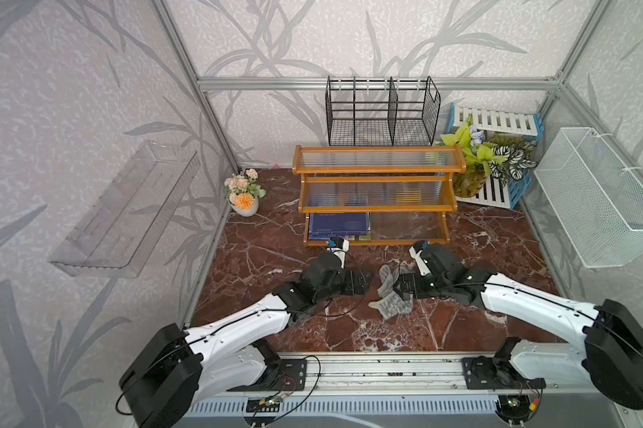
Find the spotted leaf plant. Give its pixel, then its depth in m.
(518, 160), 0.899 m
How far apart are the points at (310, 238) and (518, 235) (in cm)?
72.7
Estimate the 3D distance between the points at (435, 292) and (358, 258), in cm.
32.6
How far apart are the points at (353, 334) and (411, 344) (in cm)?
16.2
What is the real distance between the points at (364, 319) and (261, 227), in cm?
48.7
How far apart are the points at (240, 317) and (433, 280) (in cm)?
43.9
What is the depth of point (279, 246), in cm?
100.0
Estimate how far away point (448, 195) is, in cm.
93.3
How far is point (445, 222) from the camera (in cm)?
101.1
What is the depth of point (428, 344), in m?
0.80
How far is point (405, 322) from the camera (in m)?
0.84
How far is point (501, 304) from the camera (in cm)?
55.2
